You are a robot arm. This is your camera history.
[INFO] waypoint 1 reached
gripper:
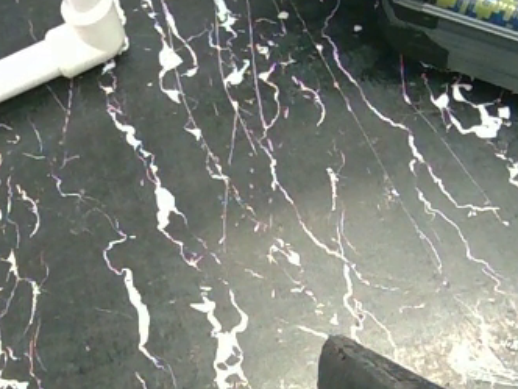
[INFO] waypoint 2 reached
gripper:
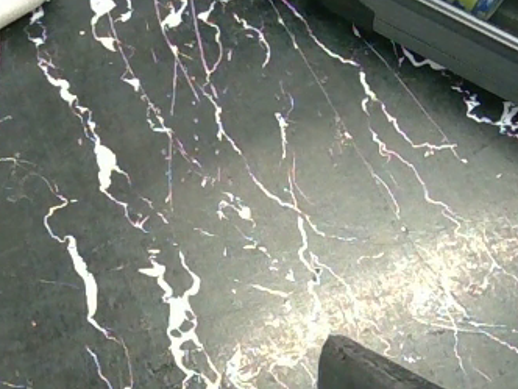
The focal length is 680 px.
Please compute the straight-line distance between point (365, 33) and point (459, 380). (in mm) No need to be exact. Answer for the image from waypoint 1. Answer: The distance is about 223 mm.
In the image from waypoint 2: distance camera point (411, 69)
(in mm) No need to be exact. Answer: 394 mm from the camera.
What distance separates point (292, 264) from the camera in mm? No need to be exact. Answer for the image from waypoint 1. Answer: That's 391 mm.
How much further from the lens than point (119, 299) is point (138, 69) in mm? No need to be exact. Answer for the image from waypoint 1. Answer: 75 mm behind.
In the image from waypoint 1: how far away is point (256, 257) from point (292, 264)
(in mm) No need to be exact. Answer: They're about 21 mm apart.
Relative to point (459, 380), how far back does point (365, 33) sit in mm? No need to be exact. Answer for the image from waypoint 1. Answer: About 102 mm further away.
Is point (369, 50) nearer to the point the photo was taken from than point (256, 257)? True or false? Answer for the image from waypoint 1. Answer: False.
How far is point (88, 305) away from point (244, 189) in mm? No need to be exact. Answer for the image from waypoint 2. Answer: It's about 105 mm.
